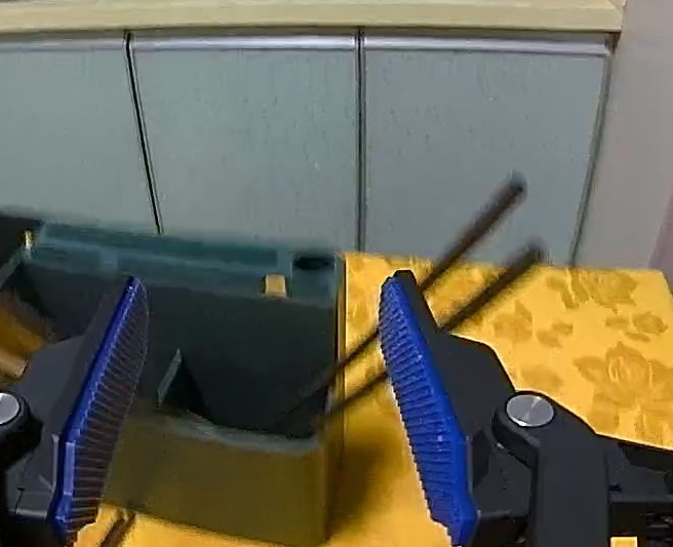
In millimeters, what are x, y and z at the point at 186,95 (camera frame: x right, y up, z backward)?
(-237, 278, -950)

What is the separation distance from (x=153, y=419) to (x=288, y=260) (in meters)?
0.10

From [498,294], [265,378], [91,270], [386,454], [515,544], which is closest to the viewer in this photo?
[515,544]

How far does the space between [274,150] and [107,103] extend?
29.3cm

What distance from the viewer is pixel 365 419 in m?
0.41

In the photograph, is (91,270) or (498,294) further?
(91,270)

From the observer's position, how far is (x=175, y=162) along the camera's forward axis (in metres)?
1.03

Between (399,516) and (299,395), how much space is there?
0.12 metres

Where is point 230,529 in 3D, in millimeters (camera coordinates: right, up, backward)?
(-55, -146, -332)

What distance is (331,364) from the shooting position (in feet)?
0.94

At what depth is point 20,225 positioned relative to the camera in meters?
0.31

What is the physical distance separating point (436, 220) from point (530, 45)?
13.11 inches

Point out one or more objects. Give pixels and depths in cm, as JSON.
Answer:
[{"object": "dark green utensil holder", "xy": [239, 460], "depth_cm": 27.7}]

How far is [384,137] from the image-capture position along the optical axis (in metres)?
0.96

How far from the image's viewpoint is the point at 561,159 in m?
0.96

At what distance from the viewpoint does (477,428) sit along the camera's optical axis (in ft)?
0.28

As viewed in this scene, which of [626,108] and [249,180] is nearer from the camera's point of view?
[626,108]

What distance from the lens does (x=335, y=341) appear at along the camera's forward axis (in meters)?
0.28
